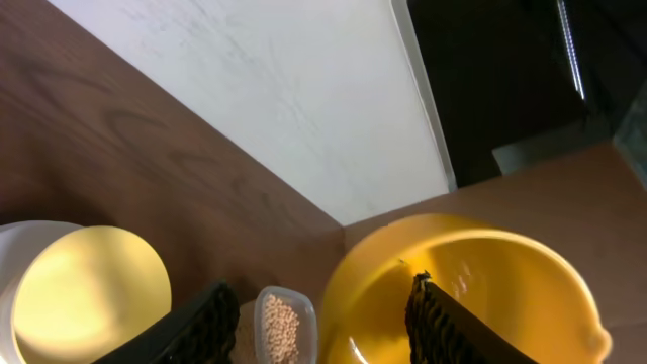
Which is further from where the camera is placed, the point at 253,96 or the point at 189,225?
the point at 253,96

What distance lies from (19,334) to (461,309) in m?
0.306

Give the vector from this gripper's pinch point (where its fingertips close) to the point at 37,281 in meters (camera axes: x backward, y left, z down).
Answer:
(-0.153, 0.220, 0.042)

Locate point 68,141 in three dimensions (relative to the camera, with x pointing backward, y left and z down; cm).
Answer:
(-34.4, 27.4, -4.4)

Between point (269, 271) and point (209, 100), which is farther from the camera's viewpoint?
point (269, 271)

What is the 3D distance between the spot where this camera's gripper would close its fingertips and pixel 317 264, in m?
0.762

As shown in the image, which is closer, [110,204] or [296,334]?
[110,204]

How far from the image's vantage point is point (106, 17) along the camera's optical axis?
399 mm

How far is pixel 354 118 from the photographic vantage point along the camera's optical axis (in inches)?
24.93

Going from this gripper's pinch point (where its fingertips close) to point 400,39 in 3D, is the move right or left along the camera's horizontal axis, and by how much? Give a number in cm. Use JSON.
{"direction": "right", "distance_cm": 11.1}

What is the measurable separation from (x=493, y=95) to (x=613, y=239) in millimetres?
427

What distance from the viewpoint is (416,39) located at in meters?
0.504

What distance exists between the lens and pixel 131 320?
0.970 ft

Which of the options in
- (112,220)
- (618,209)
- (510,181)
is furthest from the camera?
(510,181)

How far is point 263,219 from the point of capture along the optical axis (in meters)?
0.657

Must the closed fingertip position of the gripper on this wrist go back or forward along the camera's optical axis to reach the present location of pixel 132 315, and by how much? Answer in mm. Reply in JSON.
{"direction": "forward", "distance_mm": 202}

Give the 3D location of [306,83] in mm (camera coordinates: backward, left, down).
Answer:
(-538, 33, -162)

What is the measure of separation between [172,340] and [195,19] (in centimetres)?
45.2

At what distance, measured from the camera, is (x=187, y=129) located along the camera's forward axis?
52.7 centimetres

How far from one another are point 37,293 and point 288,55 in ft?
1.305

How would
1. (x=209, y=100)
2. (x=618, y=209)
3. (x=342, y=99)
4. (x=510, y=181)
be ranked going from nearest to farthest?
(x=209, y=100), (x=342, y=99), (x=618, y=209), (x=510, y=181)

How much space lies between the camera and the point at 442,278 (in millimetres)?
121

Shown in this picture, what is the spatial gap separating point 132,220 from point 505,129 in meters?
0.816

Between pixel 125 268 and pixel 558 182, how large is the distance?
0.952 metres

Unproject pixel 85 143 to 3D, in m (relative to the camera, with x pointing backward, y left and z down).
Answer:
(-0.361, 0.268, -0.044)

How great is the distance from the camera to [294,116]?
606 mm

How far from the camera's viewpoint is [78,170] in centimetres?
34.5
